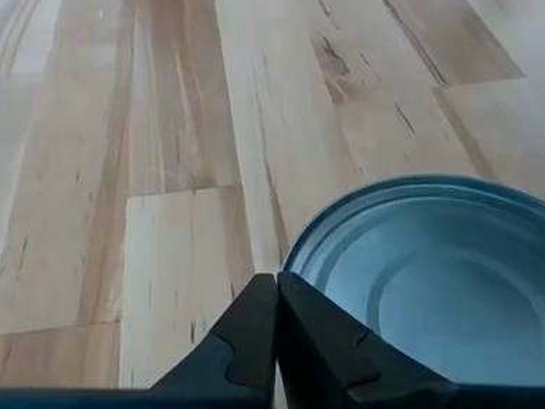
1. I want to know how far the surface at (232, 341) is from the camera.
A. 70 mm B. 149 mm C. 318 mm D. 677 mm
A
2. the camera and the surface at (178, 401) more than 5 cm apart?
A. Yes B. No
B
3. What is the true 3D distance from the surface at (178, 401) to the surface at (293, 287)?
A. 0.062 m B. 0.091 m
A
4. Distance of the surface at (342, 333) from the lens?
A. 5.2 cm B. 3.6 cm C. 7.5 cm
C
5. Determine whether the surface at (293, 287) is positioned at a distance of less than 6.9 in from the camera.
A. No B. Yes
B
